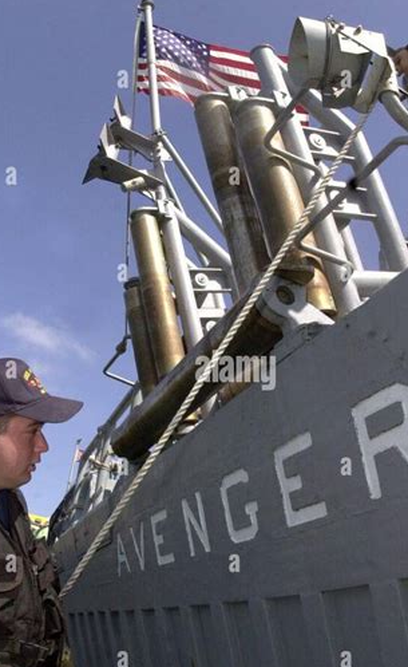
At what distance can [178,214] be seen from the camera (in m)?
9.33

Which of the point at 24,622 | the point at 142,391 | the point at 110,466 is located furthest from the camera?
the point at 110,466

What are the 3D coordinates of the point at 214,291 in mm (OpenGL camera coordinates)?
(140, 528, -9119)

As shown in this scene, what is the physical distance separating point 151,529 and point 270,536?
6.68 feet

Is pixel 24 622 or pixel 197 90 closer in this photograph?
pixel 24 622

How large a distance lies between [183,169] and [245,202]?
324 cm

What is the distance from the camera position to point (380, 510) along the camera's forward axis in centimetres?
298

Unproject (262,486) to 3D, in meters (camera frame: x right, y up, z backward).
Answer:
(0.33, -0.86, -3.88)

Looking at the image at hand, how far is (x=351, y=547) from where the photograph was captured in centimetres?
315

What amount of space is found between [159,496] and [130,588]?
4.87 ft

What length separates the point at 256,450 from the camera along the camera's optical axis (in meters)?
3.97

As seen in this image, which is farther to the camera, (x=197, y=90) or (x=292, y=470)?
(x=197, y=90)

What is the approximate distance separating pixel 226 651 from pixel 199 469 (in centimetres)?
119

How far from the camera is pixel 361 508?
3.09m

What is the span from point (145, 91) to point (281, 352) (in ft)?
25.3

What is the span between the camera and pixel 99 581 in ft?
24.9

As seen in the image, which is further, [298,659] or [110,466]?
[110,466]

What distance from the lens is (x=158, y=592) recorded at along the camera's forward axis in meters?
5.55

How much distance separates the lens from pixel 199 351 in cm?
528

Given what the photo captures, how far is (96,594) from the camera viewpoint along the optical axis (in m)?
7.79

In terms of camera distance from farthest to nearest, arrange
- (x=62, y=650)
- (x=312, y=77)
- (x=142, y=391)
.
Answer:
(x=142, y=391) > (x=312, y=77) > (x=62, y=650)

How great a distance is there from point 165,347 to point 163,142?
10.1 ft

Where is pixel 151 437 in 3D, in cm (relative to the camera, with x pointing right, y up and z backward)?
(-50, -100, -675)
